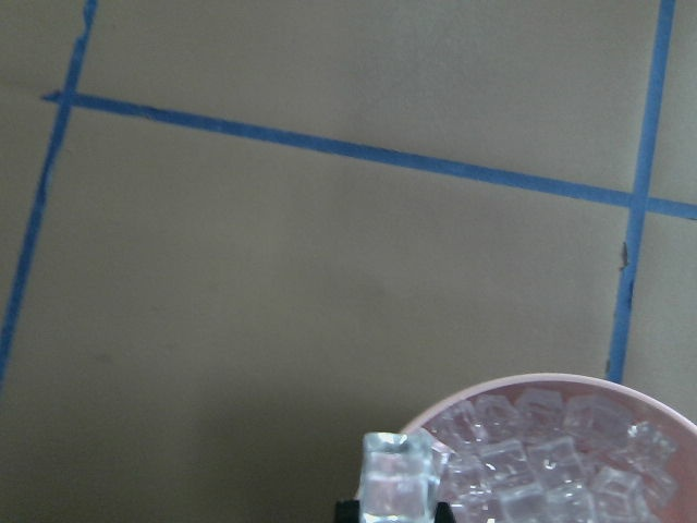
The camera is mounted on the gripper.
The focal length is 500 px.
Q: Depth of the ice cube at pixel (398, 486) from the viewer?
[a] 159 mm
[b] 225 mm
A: a
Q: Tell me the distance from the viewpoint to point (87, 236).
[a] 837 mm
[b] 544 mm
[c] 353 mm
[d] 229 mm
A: c
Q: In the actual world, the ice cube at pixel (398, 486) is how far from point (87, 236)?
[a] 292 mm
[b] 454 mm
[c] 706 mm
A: a
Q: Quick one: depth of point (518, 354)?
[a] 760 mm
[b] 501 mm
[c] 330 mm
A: c
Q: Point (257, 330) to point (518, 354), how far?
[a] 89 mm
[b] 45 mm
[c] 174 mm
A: c
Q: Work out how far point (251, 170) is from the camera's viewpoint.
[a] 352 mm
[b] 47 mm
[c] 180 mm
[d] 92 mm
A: a
